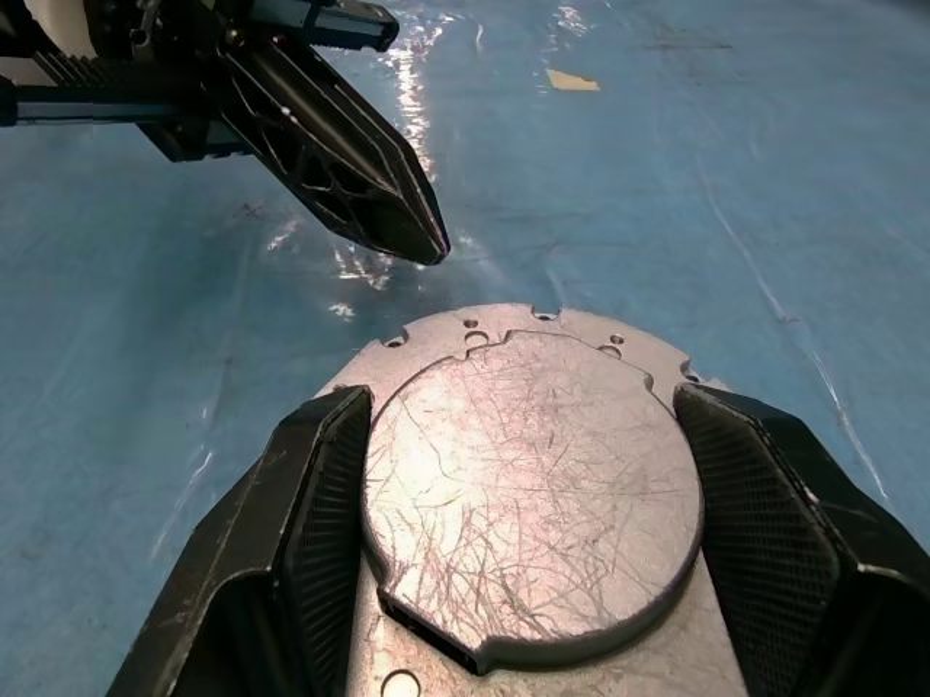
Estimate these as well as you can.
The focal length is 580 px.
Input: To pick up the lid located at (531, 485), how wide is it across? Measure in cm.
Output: 4.9
